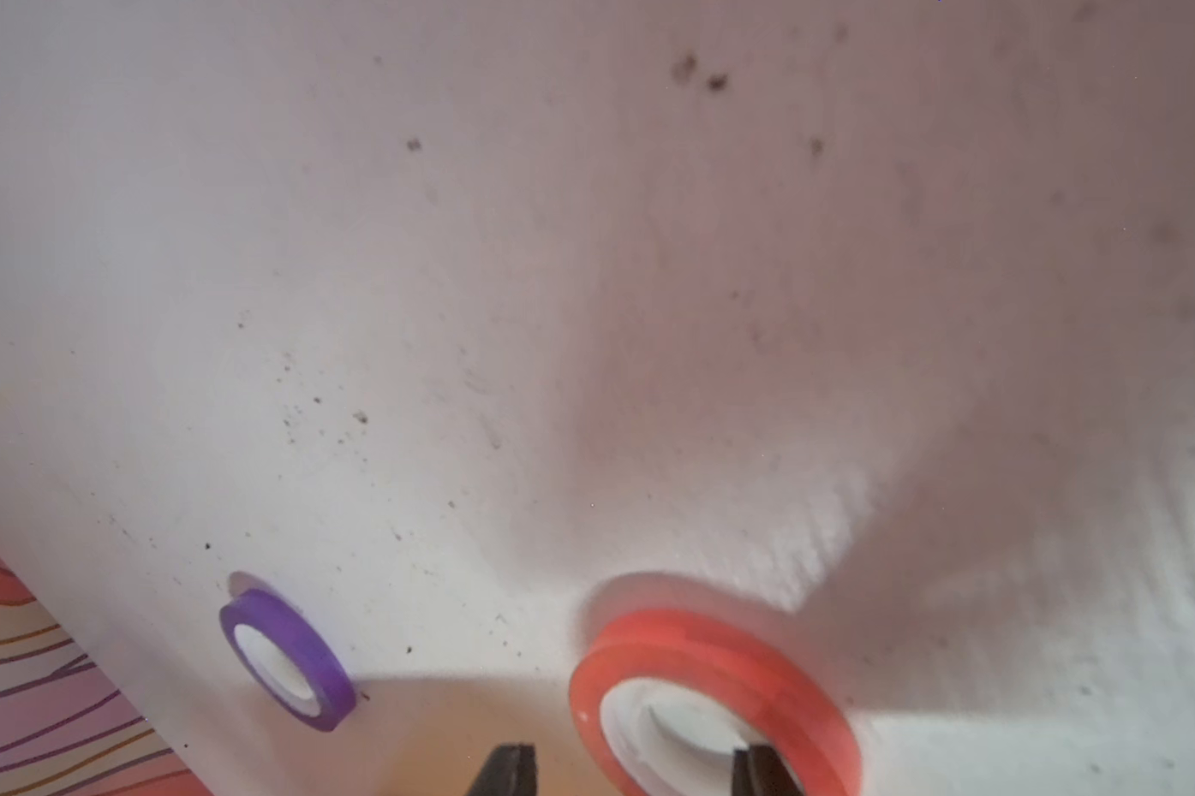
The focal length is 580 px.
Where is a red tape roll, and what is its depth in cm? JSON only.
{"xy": [652, 648], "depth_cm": 10.0}
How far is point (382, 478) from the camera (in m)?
0.126
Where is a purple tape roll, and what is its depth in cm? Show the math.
Location: (275, 622)
Edges: (234, 598), (341, 719)
Span in the image = sqrt((341 - 234)^2 + (719 - 598)^2) = 162 px
Actual span: about 5.3 cm
Distance from the camera = focal length * actual span / span in the image = 580 * 5.3 / 162 = 19.0 cm
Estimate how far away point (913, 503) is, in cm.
7.1
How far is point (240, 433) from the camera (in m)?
0.148
